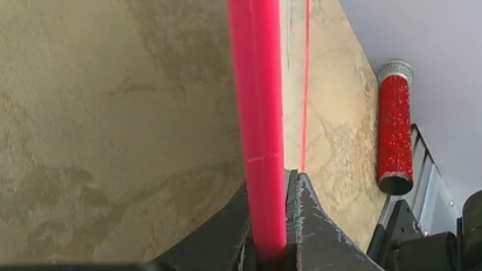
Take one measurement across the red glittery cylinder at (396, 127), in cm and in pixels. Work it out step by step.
Physical size ≈ 3.8 cm
Endpoints: (379, 127), (410, 127)
Apparent size = 410 - 379 = 31 px
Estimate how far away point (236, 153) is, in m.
0.324
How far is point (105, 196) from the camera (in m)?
0.224
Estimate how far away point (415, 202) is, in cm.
59.4
